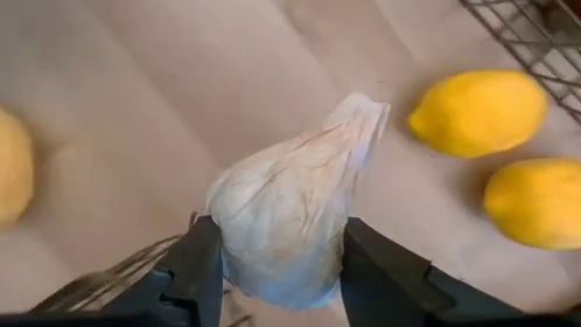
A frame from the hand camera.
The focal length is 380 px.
(1) Please check if the yellow lemon-like fruit located at (480, 113)'s width goes beyond 9 cm.
Solution: No.
(2) Depth reading at the yellow lemon-like fruit located at (480, 113)?
Solution: 18.9 cm.
